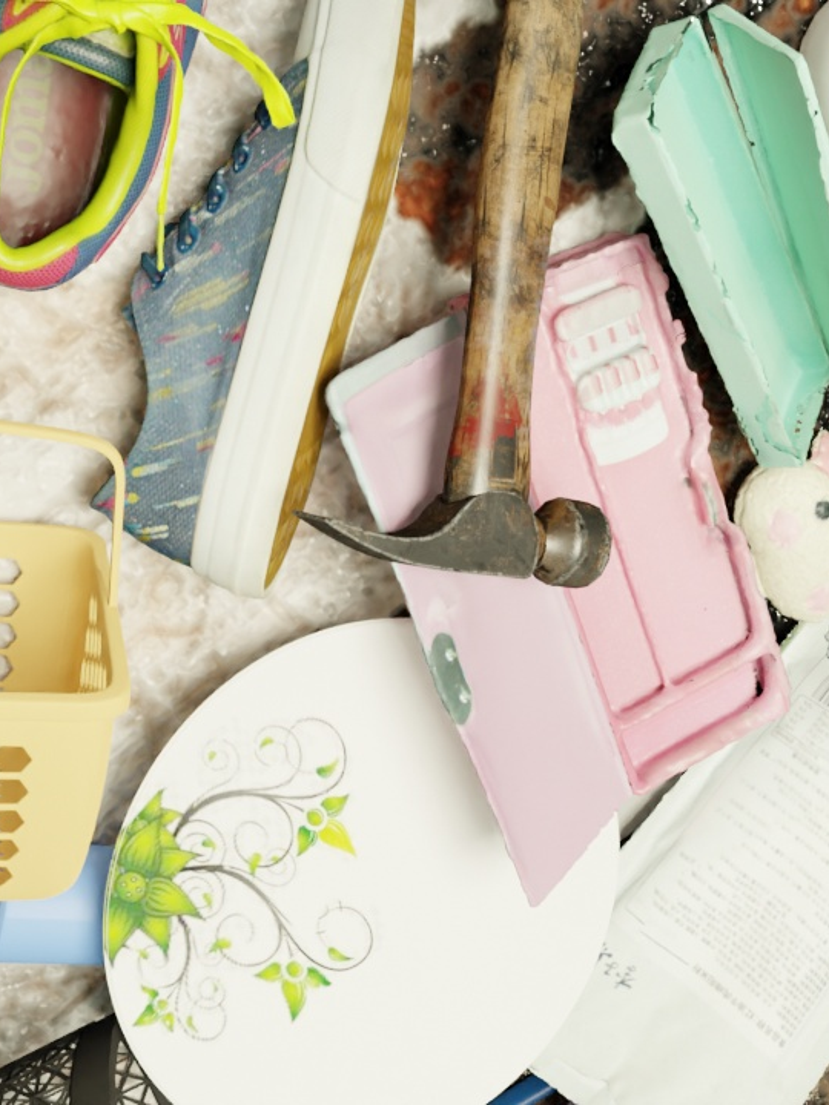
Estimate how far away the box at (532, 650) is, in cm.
58.4
